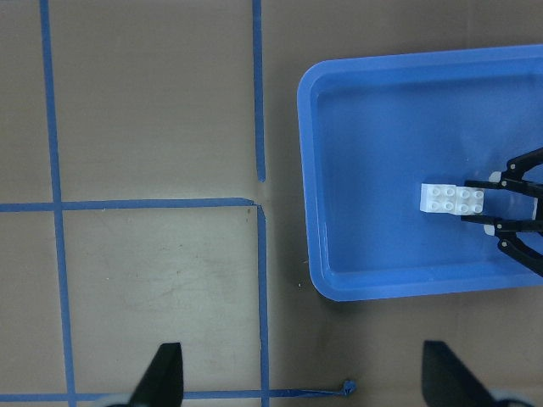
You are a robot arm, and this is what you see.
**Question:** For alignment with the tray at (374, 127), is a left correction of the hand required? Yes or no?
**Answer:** No.

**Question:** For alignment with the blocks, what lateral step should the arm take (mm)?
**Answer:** 189 mm right.

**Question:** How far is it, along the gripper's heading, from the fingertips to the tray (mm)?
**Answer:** 308 mm.

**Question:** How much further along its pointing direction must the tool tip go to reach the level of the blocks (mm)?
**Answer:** 288 mm.

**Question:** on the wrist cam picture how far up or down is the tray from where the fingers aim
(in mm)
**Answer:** 115 mm up.

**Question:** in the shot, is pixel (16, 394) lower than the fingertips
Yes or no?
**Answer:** Yes.

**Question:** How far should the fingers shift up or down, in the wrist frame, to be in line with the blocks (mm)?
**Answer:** 35 mm up.

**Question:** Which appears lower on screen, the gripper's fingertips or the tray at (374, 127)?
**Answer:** The gripper's fingertips.

